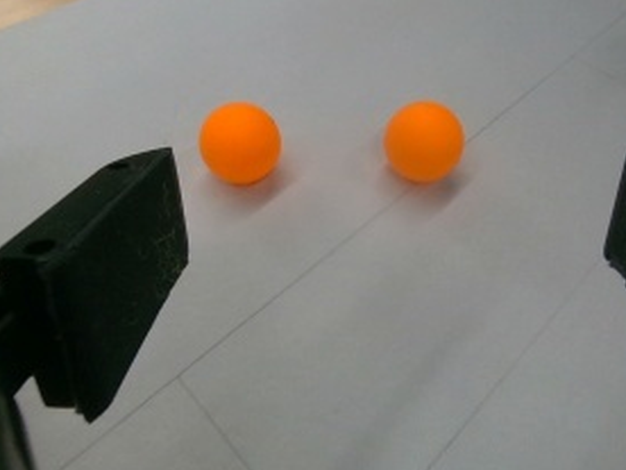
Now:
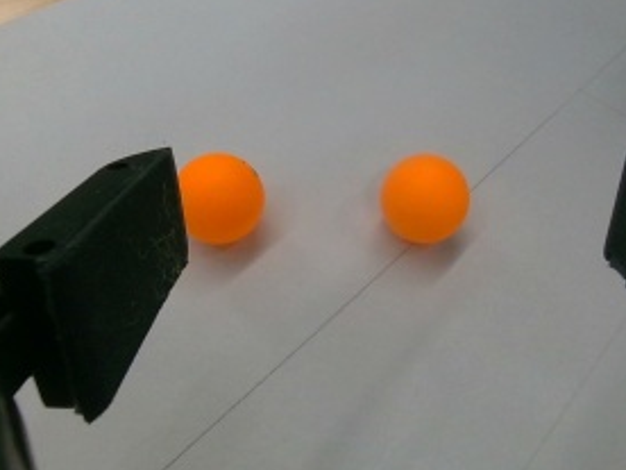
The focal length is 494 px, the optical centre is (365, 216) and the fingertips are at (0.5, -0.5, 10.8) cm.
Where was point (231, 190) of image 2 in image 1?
[251, 136]
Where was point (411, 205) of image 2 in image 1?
[412, 147]
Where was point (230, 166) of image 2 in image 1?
[250, 114]
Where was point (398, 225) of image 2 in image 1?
[399, 165]
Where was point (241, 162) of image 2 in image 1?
[260, 110]
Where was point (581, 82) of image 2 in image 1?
[575, 51]
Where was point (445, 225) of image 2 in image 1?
[443, 164]
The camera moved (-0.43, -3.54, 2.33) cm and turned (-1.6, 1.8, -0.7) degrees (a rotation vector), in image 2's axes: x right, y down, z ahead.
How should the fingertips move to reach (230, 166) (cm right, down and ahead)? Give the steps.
In image 1: (250, 114)
Lens distortion: small
With the camera's turn undone = (250, 114) rotated by (1.6, -1.8, 0.7) degrees = (234, 97)
Disparity in y = 97 − 166 = -69 px
Pixels from centre = 97 − 216 = -119 px
Depth = (focal length × move down − pixels from centre × move ahead) / disparity = (494 × (-3.54) − (-119) × 2.33) / (-69) = (-1748.76 − (-277.27)) / (-69) = -1471.49 / (-69) = 21.3 cm
Right of the camera = (x − centre x) × depth / focal length = (230 − 365) × 21.3 / 494 = -5.8 cm
Down from the camera = (y − centre y) × depth / focal length = (166 − 216) × 21.3 / 494 = -2.2 cm
Offset = (right, down, depth) − fingertips = (-5.8, -2.2, 21.3) − (0.5, -0.5, 10.8) = (-6.3, -1.7, 10.5) cm
Between the fingers? no
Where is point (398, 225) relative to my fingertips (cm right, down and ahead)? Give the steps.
In image 1: (399, 165)
Lens distortion: small
With the camera's turn undone = (399, 165) rotated by (1.6, -1.8, 0.7) degrees = (384, 151)
Disparity in y = 151 − 225 = -74 px
Pixels from centre = 151 − 216 = -65 px
Depth = (focal length × move down − pixels from centre × move ahead) / disparity = (494 × (-3.54) − (-65) × 2.33) / (-74) = (-1748.76 − (-151.45)) / (-74) = -1597.31 / (-74) = 21.6 cm
Right of the camera = (x − centre x) × depth / focal length = (398 − 365) × 21.6 / 494 = 1.4 cm
Down from the camera = (y − centre y) × depth / focal length = (225 − 216) × 21.6 / 494 = 0.4 cm
Offset = (right, down, depth) − fingertips = (1.4, 0.4, 21.6) − (0.5, -0.5, 10.8) = (0.9, 0.9, 10.8) cm
Between the fingers? no
